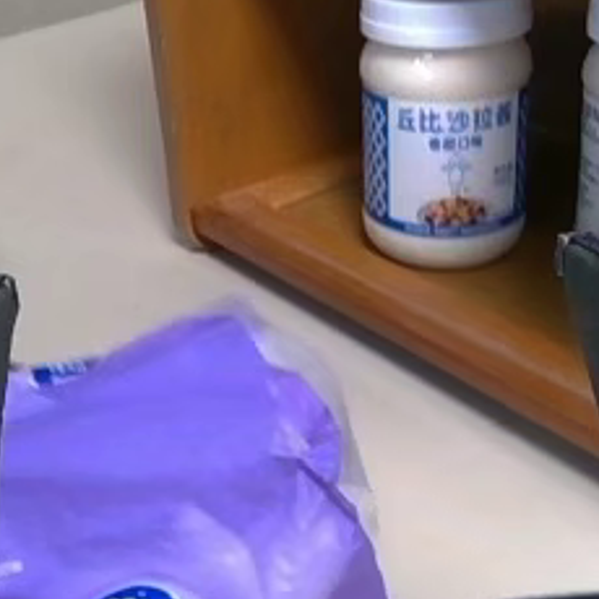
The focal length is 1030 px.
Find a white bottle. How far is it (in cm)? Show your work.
Location: (446, 58)
Edge pixels: (365, 117), (524, 117)
Span in pixels = 524 - 365 = 159 px
True span: about 5.0 cm
Depth = focal length * true span / span in pixels = 1030 * 5.0 / 159 = 32.4 cm
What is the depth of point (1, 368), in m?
0.106
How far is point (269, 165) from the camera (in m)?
0.420
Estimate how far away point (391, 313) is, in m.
0.322
